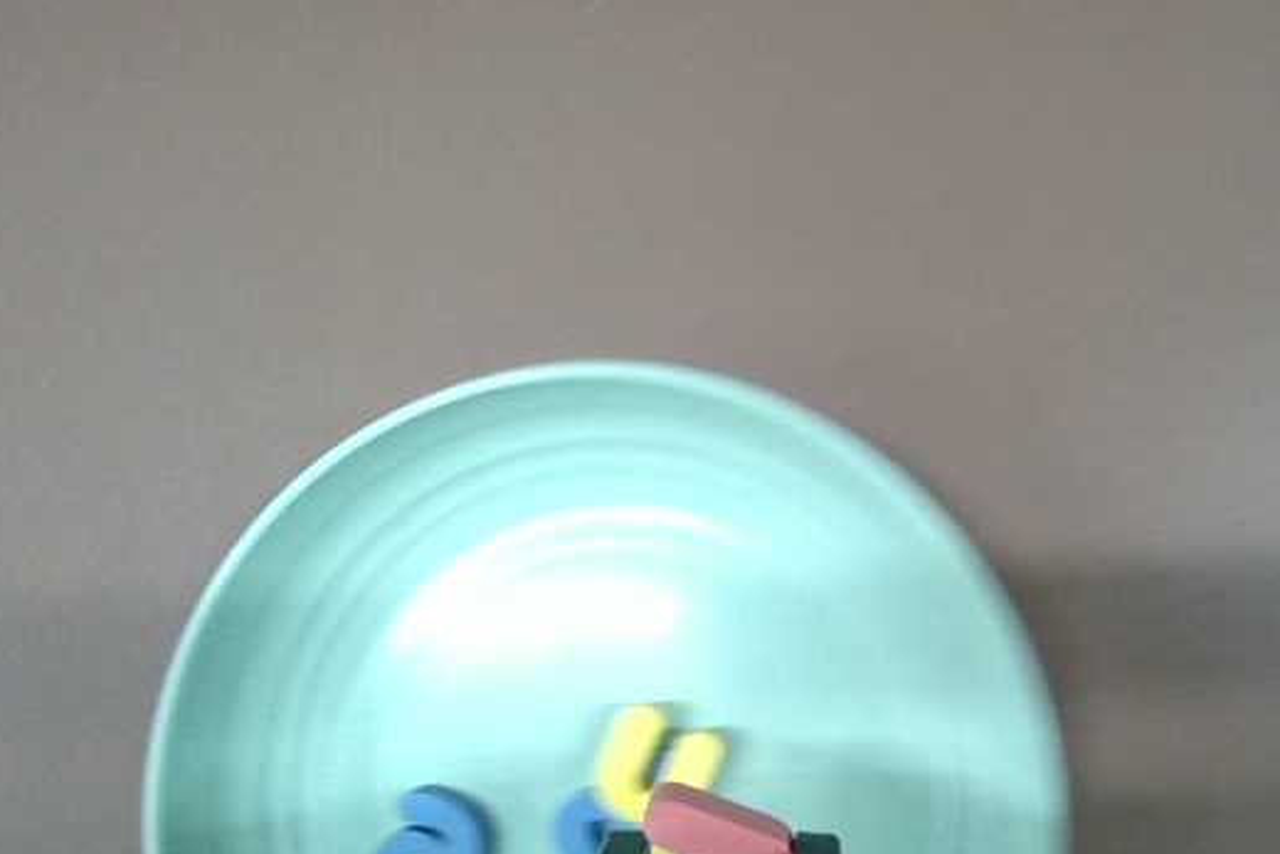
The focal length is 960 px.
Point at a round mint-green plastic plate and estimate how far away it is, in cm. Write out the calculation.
Pixel: (551, 546)
Endpoints: (160, 709), (1035, 663)
Apparent span = sqrt((1035 - 160)^2 + (709 - 663)^2) = 876 px
Physical span ≈ 19.2 cm
Depth = focal length * physical span / apparent span = 960 * 19.2 / 876 = 21.0 cm
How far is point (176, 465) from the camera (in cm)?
23.9
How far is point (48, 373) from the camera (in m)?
0.24
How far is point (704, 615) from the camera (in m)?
0.23
